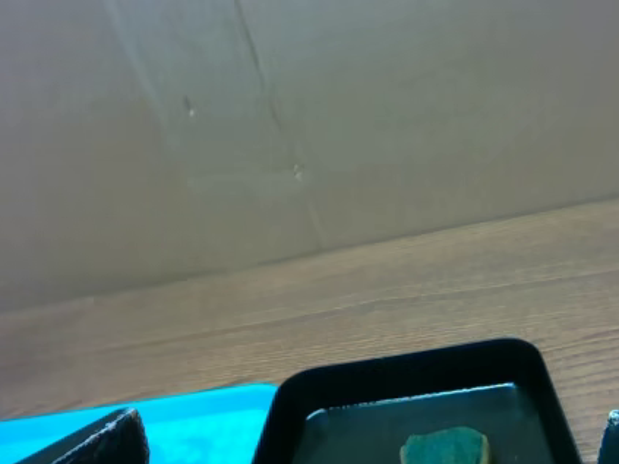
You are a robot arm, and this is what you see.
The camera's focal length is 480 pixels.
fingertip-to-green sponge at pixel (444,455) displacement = right: 4.1 cm, down: 14.1 cm, forward: 12.7 cm
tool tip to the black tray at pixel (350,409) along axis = 21.0 cm
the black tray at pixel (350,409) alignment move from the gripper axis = left: 1.7 cm, down: 18.0 cm
